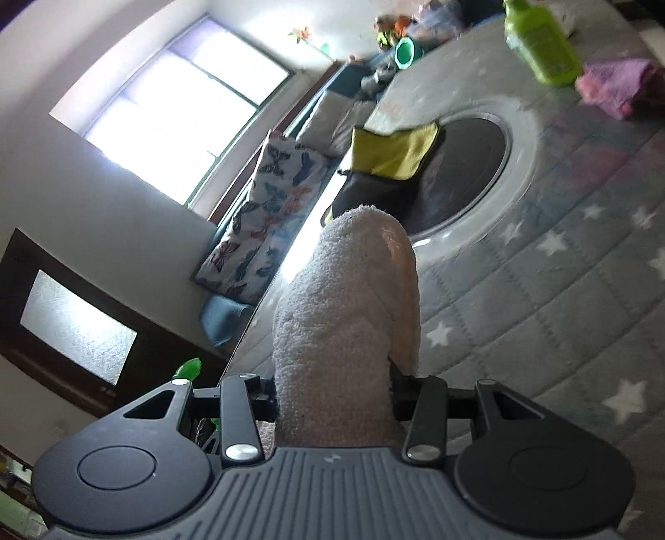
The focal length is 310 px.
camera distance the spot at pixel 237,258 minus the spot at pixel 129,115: -0.35 meters
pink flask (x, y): not in this picture
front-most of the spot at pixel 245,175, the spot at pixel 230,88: the spot at pixel 245,175
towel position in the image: 348,316
